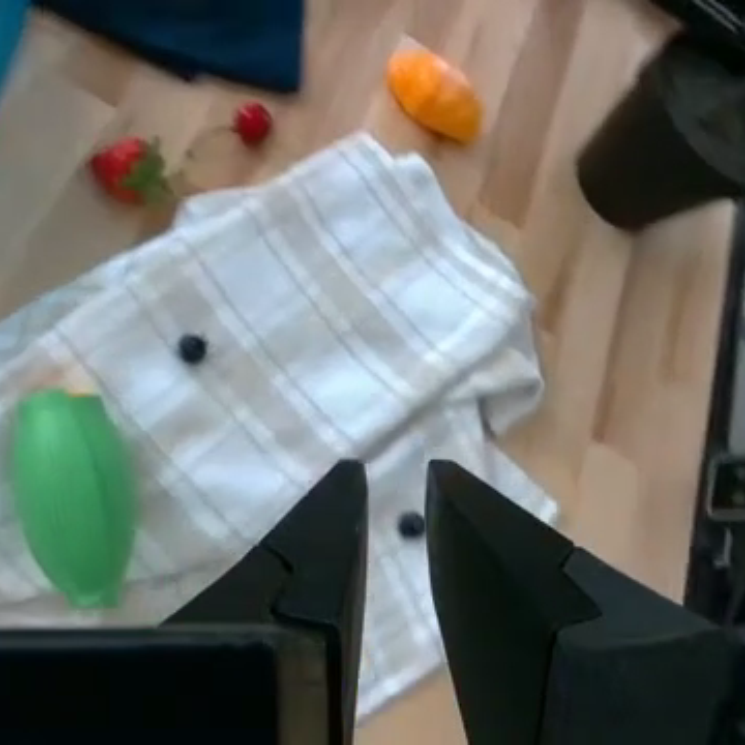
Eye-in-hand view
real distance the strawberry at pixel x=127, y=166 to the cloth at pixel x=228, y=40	12.4 centimetres.
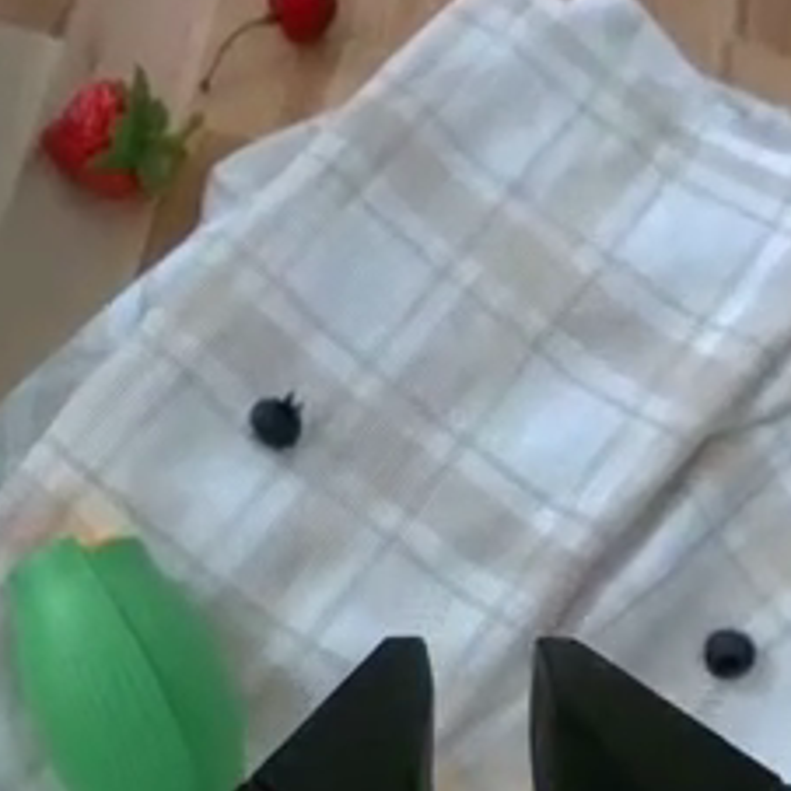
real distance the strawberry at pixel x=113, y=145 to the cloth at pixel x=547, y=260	13.6 centimetres.
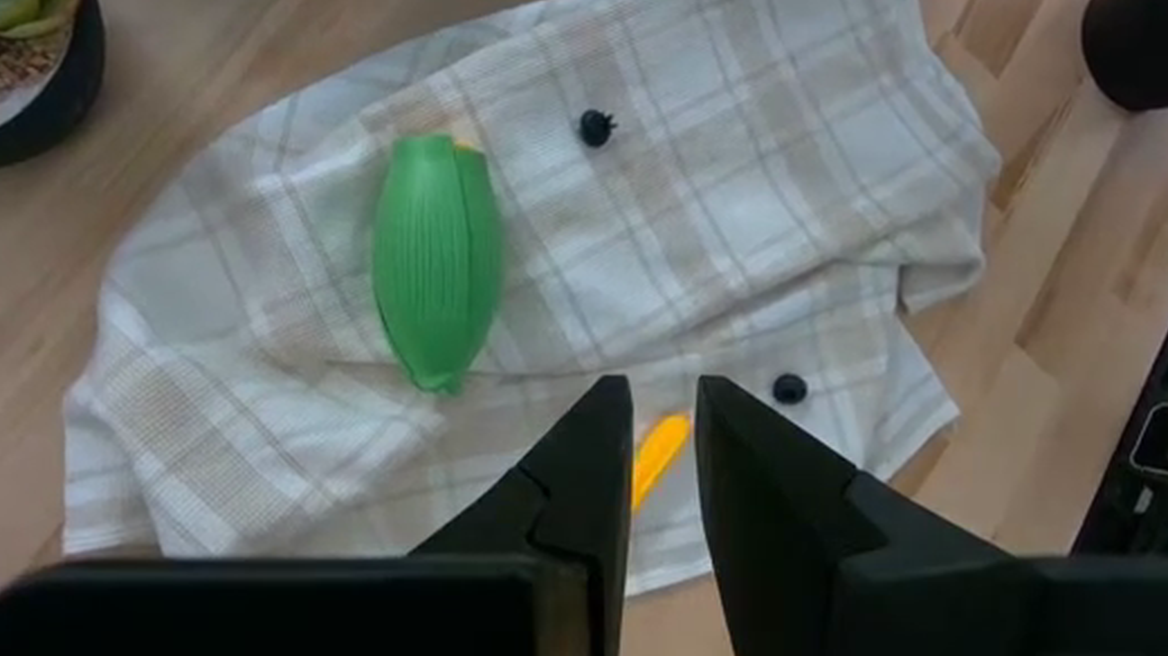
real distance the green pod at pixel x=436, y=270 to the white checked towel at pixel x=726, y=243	14.0 centimetres.
